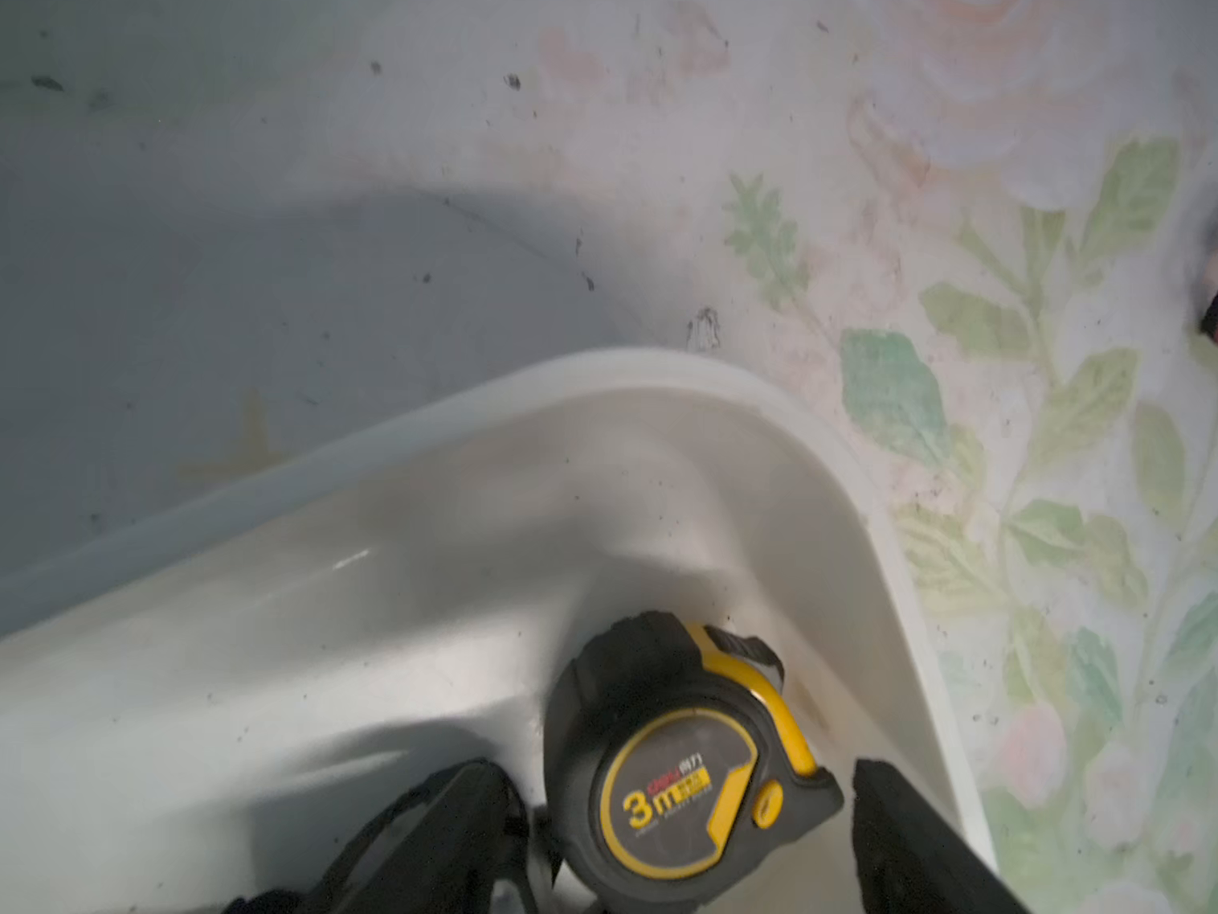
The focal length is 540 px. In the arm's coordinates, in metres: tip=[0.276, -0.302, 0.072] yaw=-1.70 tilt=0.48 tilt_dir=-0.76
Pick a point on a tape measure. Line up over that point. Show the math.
Tape measure: pixel (684, 781)
Spot straight below the gripper: (644, 708)
Gap right in the picture: about 0.009 m
Gap up in the picture: about -0.016 m
Picture right, in the arm's axes = (cos(yaw), sin(yaw)) = (cos(-1.70), sin(-1.70)) = (-0.129, -0.992)
Picture up, in the arm's axes = (-sin(yaw), cos(yaw)) = (0.992, -0.129)
Move = gap right * picture right + gap up * picture up = 0.009 * (-0.129, -0.992) + (-0.016) * (0.992, -0.129) = (-0.017, -0.007) m
New position = tip + move = (0.276, -0.302) + (-0.017, -0.007) = (0.259, -0.309) m
Length of the move = sqrt((-0.017)^2 + (-0.007)^2) = 0.018 m
Already lined up (within 0.02 m)? 0.018 < 0.02, so yes
